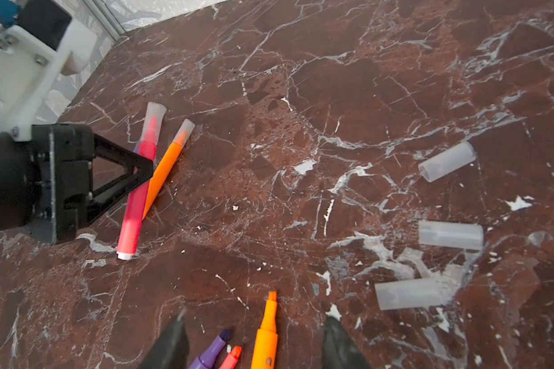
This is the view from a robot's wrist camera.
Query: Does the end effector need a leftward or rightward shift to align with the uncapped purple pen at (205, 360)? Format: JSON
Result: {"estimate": "left"}
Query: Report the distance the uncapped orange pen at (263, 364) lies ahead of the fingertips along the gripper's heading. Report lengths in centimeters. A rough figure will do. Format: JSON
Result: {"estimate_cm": 6}
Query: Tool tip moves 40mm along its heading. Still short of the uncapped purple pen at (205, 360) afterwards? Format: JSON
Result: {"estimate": true}
